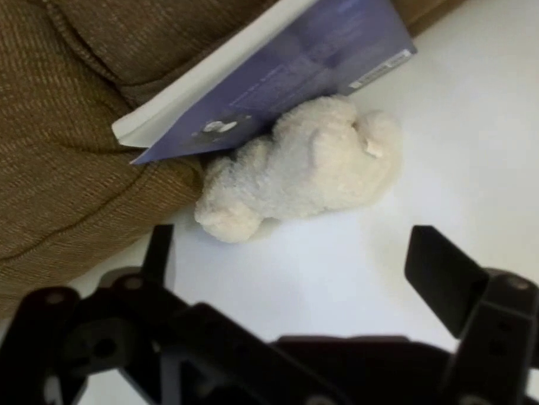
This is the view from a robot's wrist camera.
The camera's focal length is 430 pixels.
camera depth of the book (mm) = 259
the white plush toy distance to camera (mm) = 313
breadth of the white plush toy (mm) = 82
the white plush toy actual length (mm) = 169
